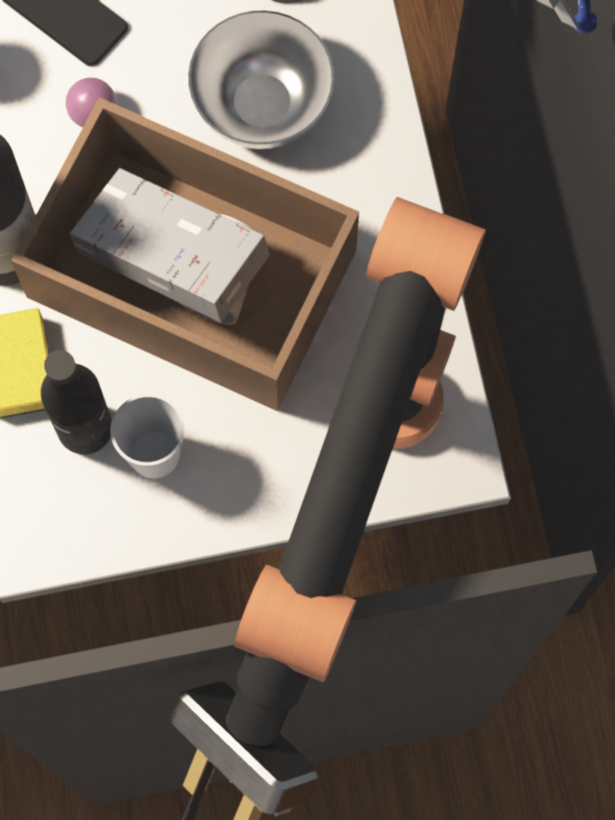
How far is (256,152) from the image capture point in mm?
2218

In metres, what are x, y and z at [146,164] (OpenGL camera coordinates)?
(-0.177, 0.269, -2.204)

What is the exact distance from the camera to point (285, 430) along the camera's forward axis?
2.134m

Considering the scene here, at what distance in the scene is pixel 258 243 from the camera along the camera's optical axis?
6.722 feet

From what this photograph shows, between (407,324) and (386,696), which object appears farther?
(386,696)

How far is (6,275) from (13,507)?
24.8cm

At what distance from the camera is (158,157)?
216.5 centimetres

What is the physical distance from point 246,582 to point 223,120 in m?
0.964

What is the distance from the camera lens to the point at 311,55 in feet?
7.252

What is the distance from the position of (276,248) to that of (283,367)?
203mm

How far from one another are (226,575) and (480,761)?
0.463 metres

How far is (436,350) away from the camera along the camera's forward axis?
1.934 m

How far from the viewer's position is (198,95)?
86.39 inches

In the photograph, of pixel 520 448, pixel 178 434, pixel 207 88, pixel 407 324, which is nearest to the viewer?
pixel 407 324

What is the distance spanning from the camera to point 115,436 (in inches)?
80.11

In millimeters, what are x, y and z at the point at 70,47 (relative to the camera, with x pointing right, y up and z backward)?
(-264, 404, -2241)

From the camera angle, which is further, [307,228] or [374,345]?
[307,228]
